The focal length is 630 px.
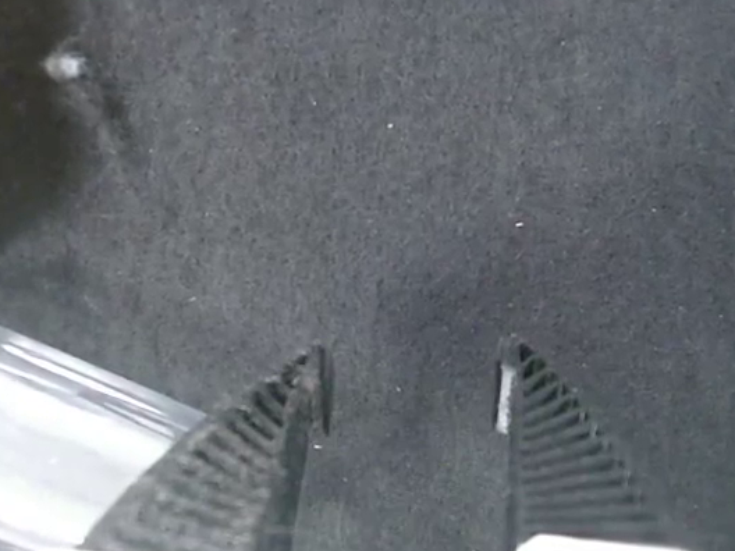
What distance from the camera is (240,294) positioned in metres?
0.154

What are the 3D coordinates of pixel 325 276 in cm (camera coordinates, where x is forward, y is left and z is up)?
(15.2, 1.0, 0.0)

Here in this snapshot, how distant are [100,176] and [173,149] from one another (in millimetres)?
18

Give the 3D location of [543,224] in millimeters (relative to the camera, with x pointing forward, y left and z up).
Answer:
(150, -42, 12)

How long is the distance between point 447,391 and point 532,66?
0.263ft

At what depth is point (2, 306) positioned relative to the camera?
0.158m

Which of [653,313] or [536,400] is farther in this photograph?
[653,313]

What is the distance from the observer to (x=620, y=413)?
155mm

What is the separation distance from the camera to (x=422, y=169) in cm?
14.9

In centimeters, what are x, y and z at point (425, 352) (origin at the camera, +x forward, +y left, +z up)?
(15.4, -1.4, -1.9)

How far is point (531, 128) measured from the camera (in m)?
0.148

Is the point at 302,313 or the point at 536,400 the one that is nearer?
the point at 536,400

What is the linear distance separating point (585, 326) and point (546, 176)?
3.8 cm

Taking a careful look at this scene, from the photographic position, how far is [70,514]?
158 millimetres

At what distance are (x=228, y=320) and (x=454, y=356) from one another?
0.056 meters

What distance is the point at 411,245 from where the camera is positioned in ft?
0.495

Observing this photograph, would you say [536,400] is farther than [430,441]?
No

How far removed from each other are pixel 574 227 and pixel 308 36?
7.7 centimetres

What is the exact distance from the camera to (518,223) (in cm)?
15.0

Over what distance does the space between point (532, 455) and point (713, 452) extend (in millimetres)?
87

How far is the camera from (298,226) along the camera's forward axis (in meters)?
0.150
